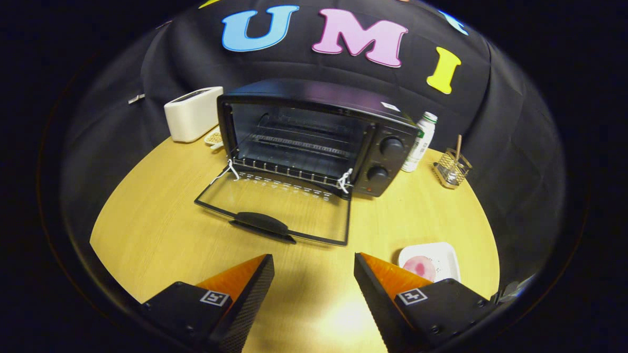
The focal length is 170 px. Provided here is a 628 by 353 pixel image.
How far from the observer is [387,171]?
0.285 metres

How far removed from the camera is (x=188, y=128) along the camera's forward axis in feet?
1.261

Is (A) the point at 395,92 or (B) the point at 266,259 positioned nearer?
(B) the point at 266,259

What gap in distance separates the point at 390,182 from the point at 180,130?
0.568 metres

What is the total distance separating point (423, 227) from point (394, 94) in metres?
0.631

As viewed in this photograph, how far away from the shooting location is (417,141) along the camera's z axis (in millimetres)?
394

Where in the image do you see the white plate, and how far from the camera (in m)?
(447, 253), 0.240 m

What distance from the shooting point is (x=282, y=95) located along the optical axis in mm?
231

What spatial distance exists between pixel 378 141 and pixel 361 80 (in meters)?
0.523

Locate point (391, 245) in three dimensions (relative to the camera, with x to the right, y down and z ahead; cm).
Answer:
(13.9, 14.0, 26.3)

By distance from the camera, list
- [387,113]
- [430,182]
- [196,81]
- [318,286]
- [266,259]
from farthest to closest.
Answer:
[196,81]
[430,182]
[387,113]
[318,286]
[266,259]

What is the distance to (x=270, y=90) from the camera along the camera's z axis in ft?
0.830

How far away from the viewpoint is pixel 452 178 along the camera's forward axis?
16.18 inches

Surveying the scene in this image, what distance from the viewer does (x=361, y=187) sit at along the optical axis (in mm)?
322

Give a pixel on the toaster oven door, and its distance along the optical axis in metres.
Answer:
[283, 214], 0.291 metres

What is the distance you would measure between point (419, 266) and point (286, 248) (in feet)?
0.790

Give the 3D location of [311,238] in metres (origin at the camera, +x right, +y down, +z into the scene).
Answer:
(-0.004, 0.099, 0.228)

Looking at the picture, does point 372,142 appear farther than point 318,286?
Yes

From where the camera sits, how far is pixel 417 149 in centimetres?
40.5
